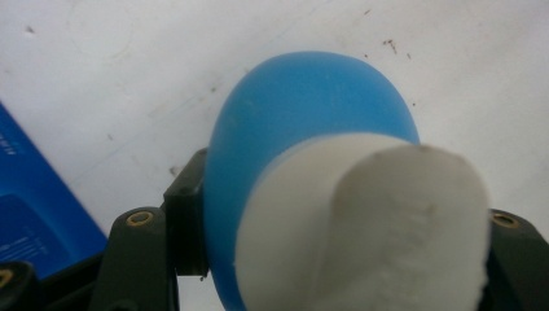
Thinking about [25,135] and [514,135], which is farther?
[514,135]

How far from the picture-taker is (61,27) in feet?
0.723

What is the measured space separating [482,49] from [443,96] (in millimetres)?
52

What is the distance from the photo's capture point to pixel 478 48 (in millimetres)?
242

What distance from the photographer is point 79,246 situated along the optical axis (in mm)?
205

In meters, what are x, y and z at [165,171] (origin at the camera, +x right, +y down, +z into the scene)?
(-0.092, 0.013, 0.235)

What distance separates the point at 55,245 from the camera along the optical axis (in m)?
0.186

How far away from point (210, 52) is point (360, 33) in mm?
126

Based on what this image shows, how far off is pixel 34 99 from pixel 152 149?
100mm

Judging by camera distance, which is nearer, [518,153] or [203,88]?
[203,88]

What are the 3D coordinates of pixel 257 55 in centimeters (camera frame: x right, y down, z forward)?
(-1.5, -8.3, 23.1)

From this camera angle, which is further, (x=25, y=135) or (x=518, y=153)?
(x=518, y=153)

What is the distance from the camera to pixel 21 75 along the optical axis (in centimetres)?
22.2

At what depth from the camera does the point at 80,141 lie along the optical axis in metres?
0.228

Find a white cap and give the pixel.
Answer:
(361, 219)

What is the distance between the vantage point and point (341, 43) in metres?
0.235

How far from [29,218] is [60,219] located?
23mm

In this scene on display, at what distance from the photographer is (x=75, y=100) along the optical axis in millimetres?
226
